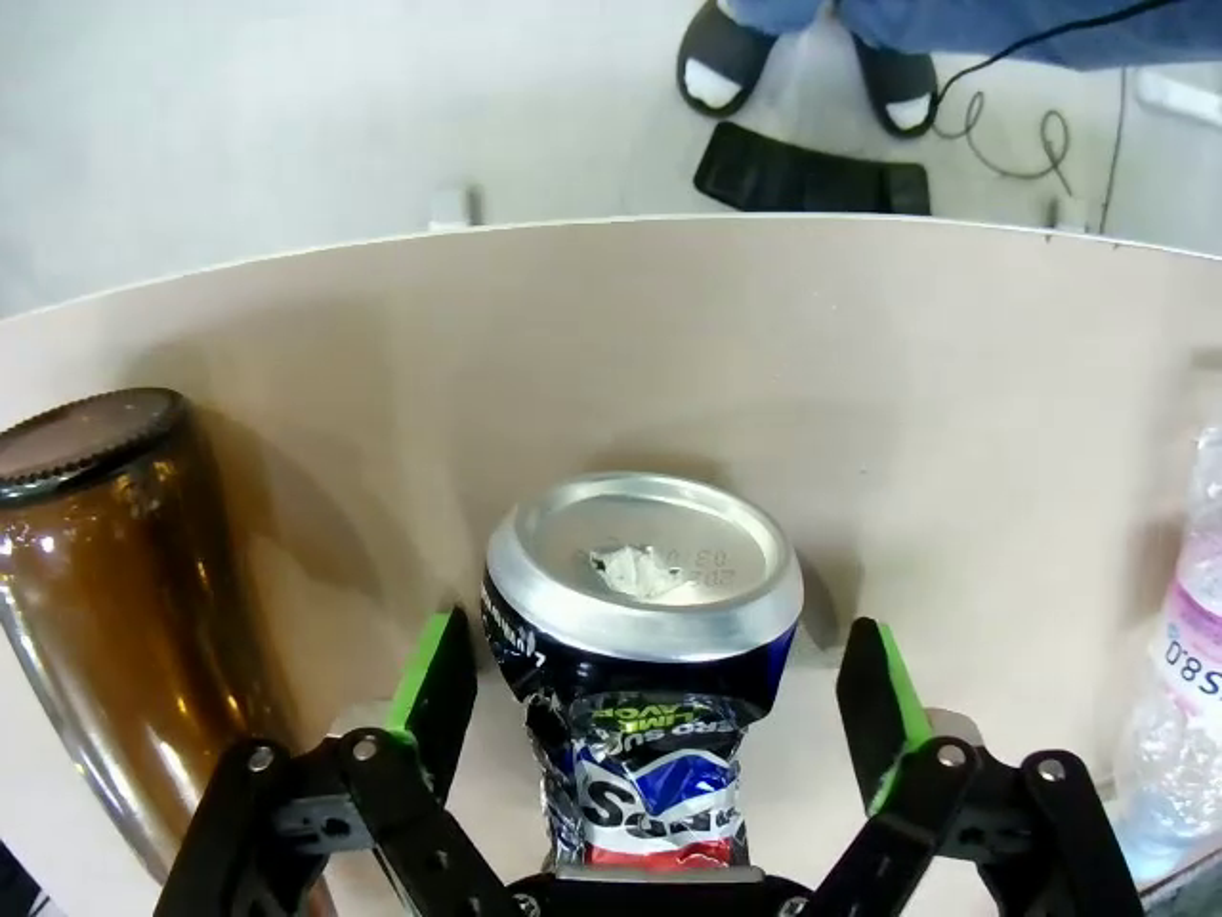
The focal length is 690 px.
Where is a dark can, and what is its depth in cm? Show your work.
Position in the image: (642, 597)
Edges: (496, 660), (778, 679)
Size in pixels = √((778 − 496)² + (679 − 660)²) = 283 px
True size ≈ 4.4 cm
Distance = focal length × true size ÷ size in pixels = 690 × 4.4 ÷ 283 = 10.7 cm
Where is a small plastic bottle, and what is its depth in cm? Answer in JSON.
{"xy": [1169, 763], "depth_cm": 13.7}
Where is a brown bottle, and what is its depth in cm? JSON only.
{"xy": [125, 616], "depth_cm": 9.3}
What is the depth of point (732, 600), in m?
0.10
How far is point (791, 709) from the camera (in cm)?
16.0
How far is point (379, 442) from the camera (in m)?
0.13
